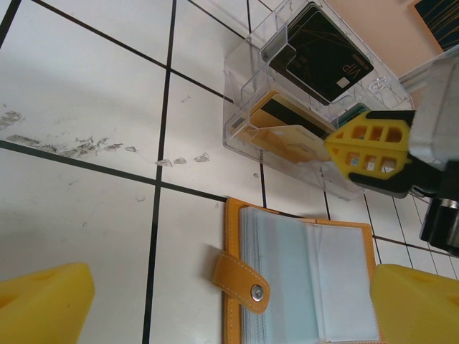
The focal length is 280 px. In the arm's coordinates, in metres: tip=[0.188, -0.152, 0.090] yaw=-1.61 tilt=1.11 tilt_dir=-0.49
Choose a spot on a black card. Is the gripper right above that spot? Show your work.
Black card: pixel (319, 54)
Where the gripper would land: (129, 292)
Error right in the picture ≈ 0.095 m
Error up in the picture ≈ 0.181 m
Picture right, in the arm's axes = (cos(yaw), sin(yaw)) = (cos(-1.61), sin(-1.61)) = (-0.039, -0.999)
Picture up, in the arm's axes = (-sin(yaw), cos(yaw)) = (0.999, -0.039)
Move = error right · picture right + error up · picture up = 0.095 · (-0.039, -0.999) + 0.181 · (0.999, -0.039) = (0.177, -0.102) m
New position = tip + move = (0.188, -0.152) + (0.177, -0.102) = (0.365, -0.254) m
Length of the move = √(0.177² + (-0.102)²) = 0.204 m
Lined up (within 0.02 m)? 0.204 ≥ 0.02, so no
